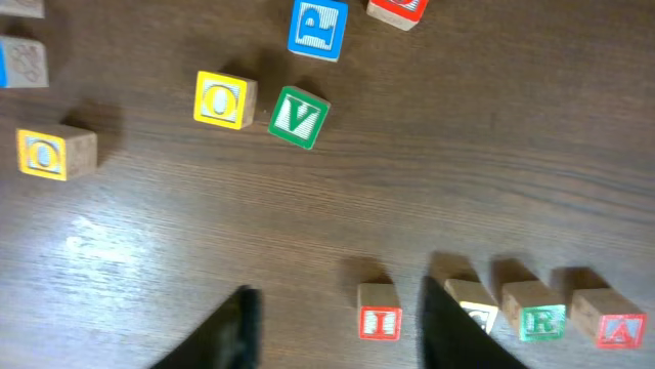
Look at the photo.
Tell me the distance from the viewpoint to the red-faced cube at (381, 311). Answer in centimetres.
In camera coordinates, the red-faced cube at (381, 311) has a depth of 24.0 centimetres.
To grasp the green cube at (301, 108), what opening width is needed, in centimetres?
The green cube at (301, 108) has a width of 3.0 centimetres.
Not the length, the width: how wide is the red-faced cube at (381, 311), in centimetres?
The red-faced cube at (381, 311) has a width of 3.1 centimetres.
